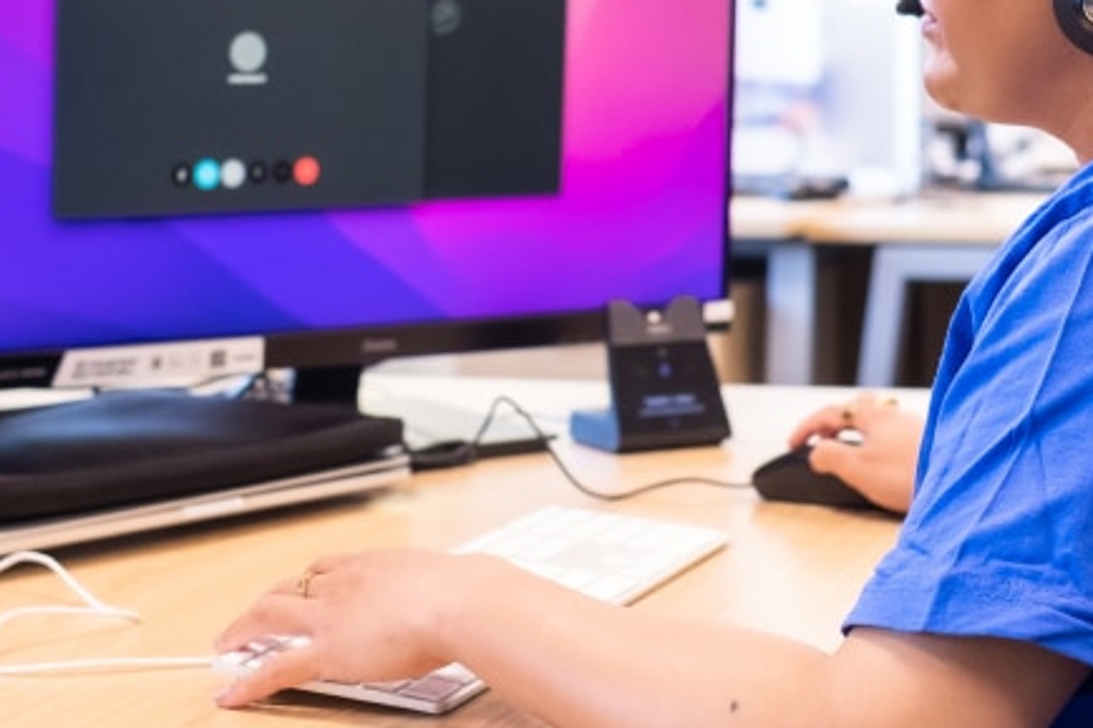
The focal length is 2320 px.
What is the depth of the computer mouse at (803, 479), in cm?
161.4
